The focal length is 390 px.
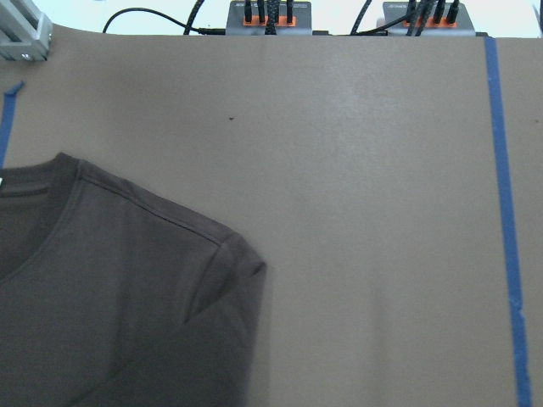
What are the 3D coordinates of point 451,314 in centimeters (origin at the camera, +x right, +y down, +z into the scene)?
(12.9, 8.1, 28.2)

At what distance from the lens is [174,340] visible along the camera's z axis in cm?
28.0

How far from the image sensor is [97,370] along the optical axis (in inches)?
10.85

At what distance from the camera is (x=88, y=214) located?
0.304 meters

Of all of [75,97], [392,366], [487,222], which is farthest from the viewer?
[75,97]

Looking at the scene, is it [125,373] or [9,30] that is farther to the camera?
[9,30]

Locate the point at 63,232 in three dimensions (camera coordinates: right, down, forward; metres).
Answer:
(-0.160, 0.023, 0.300)

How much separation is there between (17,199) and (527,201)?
1.300 ft

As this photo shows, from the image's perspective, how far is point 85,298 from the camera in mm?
288

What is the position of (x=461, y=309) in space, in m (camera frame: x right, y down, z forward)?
(0.136, 0.077, 0.282)

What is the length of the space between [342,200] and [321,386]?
0.134m

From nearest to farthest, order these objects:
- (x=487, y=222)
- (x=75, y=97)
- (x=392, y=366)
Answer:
(x=392, y=366) < (x=487, y=222) < (x=75, y=97)

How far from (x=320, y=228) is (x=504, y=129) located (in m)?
0.171

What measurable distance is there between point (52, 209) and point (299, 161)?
19.6cm

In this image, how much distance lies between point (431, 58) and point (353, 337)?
0.238 meters

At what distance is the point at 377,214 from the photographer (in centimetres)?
30.0

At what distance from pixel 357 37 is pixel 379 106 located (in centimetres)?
6.7

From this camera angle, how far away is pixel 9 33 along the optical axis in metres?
0.302

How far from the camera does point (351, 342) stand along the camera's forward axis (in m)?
0.278

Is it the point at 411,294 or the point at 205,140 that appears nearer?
the point at 411,294

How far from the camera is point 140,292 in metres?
0.289

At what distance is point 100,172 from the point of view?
1.017 ft
